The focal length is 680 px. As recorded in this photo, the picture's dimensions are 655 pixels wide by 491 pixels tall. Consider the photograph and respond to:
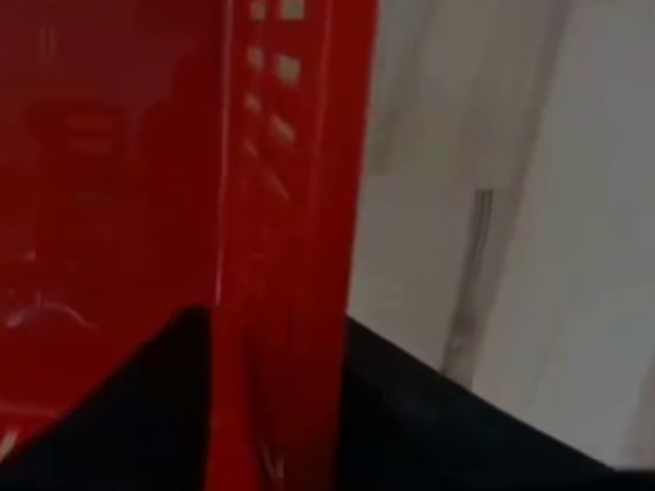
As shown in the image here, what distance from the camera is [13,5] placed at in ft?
0.47

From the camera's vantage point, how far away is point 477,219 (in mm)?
188

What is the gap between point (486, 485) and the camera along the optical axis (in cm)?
5.9

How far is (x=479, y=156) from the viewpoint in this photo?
183 mm

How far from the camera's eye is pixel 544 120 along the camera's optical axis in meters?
0.18

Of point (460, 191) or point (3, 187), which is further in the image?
point (460, 191)

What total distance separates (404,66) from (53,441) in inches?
5.39

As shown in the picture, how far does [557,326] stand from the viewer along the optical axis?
200mm

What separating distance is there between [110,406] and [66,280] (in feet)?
0.34

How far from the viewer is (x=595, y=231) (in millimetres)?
193

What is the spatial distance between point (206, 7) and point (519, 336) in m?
0.12

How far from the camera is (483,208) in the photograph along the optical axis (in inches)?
7.39

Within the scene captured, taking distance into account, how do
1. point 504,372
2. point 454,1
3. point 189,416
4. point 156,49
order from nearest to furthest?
point 189,416, point 156,49, point 454,1, point 504,372

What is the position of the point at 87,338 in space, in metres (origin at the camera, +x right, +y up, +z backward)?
(-0.061, -0.024, -0.167)

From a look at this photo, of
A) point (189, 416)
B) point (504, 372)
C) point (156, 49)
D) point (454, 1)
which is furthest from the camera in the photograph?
point (504, 372)

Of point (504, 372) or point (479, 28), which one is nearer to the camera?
point (479, 28)

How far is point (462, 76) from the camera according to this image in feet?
0.58

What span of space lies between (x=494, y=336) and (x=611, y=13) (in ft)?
0.29

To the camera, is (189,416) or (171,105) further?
(171,105)

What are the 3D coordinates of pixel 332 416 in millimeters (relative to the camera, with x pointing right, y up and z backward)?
(0, -20, -82)

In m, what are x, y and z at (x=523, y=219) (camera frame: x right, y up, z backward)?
(0.050, 0.007, -0.190)

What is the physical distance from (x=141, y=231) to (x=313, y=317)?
9.3 centimetres

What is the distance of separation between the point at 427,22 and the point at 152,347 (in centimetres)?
11.9
